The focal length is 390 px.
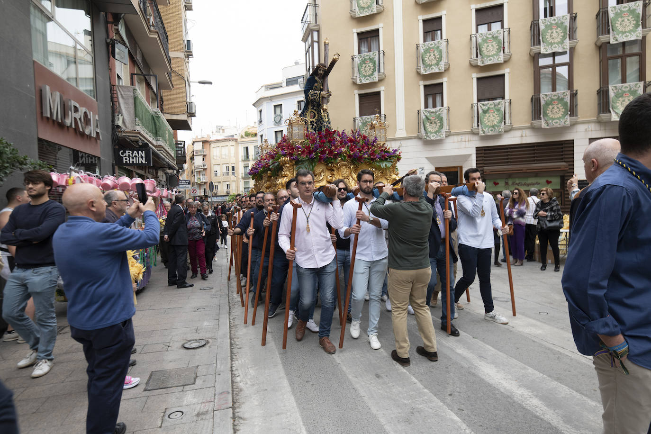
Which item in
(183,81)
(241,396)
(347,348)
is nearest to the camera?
(241,396)

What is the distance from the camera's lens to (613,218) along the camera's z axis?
1840 mm

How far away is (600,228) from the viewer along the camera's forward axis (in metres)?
1.87

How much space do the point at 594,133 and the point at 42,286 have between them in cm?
2043

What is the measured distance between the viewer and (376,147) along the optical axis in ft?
27.3

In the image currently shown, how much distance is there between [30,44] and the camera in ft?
24.0

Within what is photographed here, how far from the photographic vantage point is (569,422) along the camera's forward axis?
10.2ft

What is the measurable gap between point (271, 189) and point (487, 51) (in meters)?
14.4

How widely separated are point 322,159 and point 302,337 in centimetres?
386

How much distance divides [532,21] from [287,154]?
15.7 metres

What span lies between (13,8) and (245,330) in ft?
22.4

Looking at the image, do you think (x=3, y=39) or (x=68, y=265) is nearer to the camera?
(x=68, y=265)

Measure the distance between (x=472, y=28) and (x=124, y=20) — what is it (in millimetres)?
14893

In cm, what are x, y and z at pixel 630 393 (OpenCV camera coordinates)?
(146, 84, 187)

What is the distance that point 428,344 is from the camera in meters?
4.38

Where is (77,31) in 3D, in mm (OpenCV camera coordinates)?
(-6410, -4790, 10117)

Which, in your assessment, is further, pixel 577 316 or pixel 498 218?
pixel 498 218

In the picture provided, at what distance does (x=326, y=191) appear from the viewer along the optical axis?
4.91m

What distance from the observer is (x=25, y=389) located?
12.9 feet

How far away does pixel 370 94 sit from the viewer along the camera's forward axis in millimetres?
20094

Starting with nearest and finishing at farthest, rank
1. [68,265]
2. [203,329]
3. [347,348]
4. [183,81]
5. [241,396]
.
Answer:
[68,265]
[241,396]
[347,348]
[203,329]
[183,81]

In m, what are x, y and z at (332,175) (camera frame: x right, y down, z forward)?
(0.15, -0.86, 8.07)

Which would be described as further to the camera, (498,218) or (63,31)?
(63,31)
